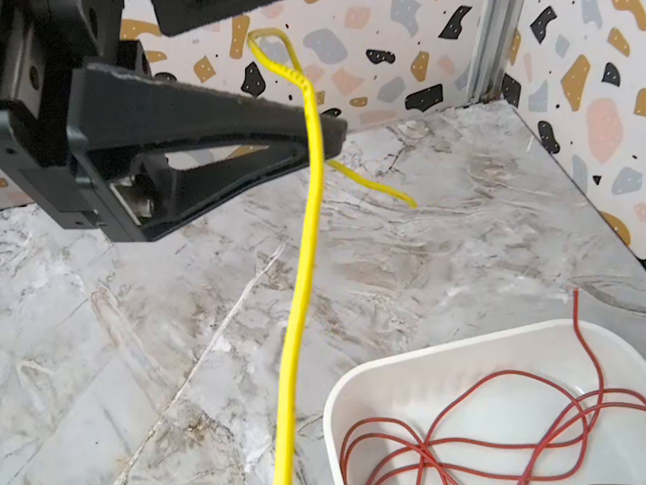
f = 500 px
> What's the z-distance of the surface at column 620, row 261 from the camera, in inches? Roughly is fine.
about 21 inches
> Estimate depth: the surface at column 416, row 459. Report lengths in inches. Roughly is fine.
about 16 inches
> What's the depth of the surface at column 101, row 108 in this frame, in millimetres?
about 130 millimetres
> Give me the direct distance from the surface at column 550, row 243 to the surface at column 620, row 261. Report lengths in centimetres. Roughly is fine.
about 7 centimetres
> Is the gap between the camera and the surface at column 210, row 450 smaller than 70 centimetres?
yes
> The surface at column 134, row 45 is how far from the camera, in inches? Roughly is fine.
about 8 inches
